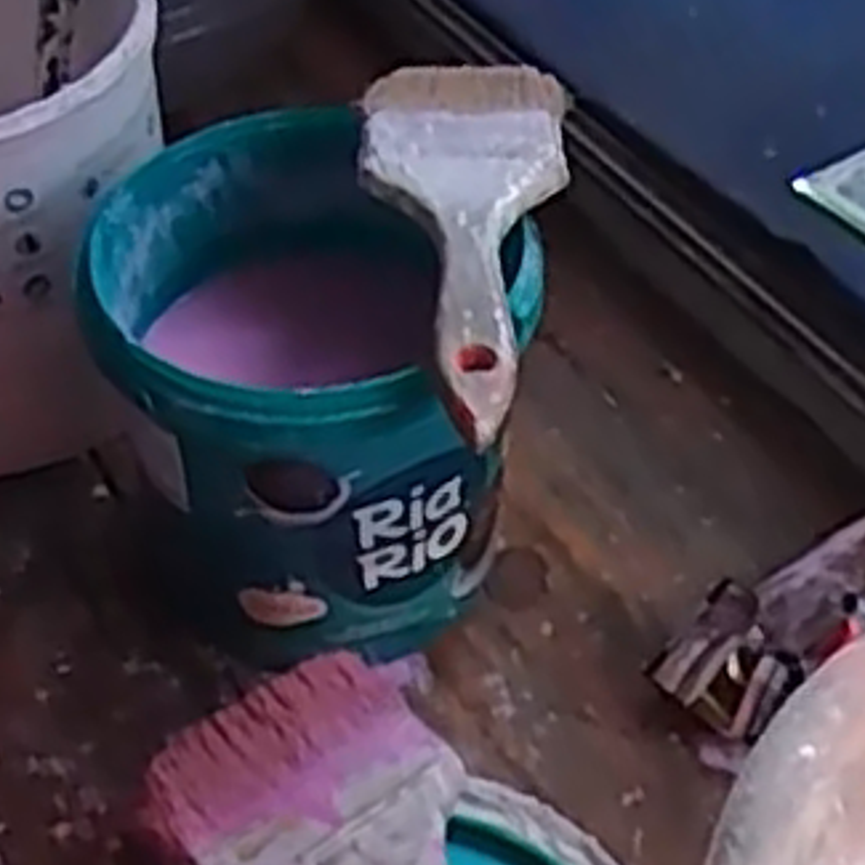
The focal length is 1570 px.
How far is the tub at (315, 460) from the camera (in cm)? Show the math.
Edges: (208, 125), (390, 660)
Actual span ≈ 22.0 cm
Span in pixels = √((390 - 208)² + (660 - 125)²) = 565 px
Depth = focal length × actual span / span in pixels = 1570 × 22.0 / 565 = 61.1 cm
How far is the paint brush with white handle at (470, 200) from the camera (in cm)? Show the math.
Edges: (478, 66), (478, 450)
Actual span ≈ 13.5 cm
Span in pixels = 450 - 66 = 384 px
Depth = focal length × actual span / span in pixels = 1570 × 13.5 / 384 = 55.2 cm
